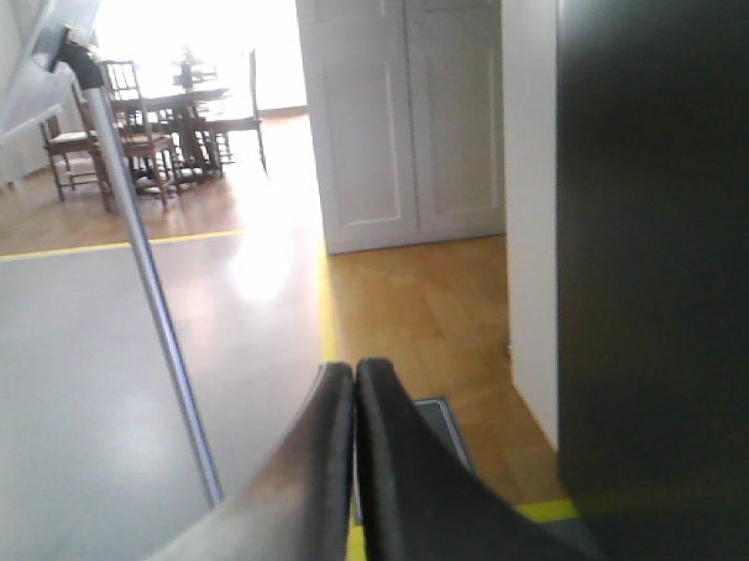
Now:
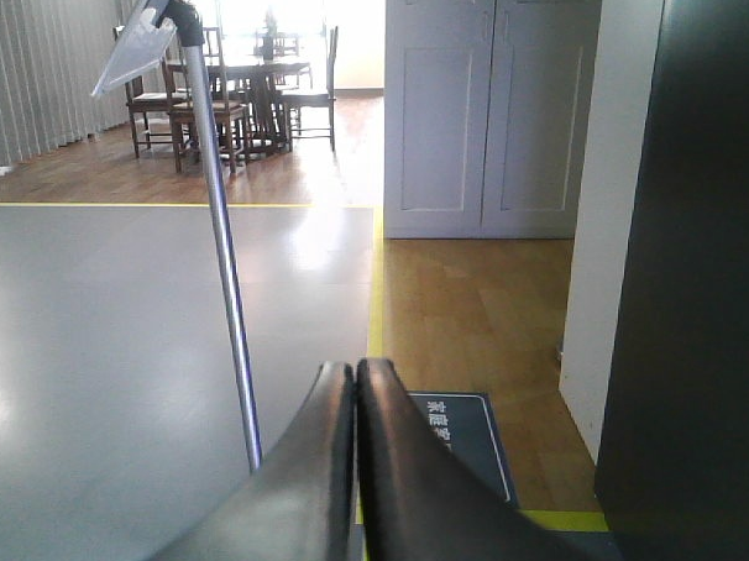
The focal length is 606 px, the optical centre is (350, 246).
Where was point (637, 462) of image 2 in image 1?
[592, 445]
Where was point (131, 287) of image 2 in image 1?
[69, 338]
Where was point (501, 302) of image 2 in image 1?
[447, 303]
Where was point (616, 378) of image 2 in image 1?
[562, 365]
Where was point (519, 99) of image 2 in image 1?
[440, 104]
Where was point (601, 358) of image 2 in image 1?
[547, 347]
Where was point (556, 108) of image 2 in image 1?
[476, 108]
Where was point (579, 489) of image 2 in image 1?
[542, 479]
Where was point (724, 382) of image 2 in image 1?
[661, 357]
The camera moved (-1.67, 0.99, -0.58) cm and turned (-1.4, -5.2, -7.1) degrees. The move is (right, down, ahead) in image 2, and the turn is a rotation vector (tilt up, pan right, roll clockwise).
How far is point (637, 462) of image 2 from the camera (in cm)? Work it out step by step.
In image 1: (592, 445)
Lens distortion: small
Without the rotation = (592, 445) rotated by (1.4, 5.2, 7.1) degrees = (629, 469)
Disparity in x = 629 − 637 = -8 px, too small to triangulate
Depth ≈ 112.8 cm
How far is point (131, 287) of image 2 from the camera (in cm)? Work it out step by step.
In image 1: (69, 338)
Lens distortion: small
Without the rotation = (69, 338) rotated by (1.4, 5.2, 7.1) degrees = (126, 289)
Disparity in x = 126 − 131 = -5 px, too small to triangulate
Depth ≈ 247.8 cm
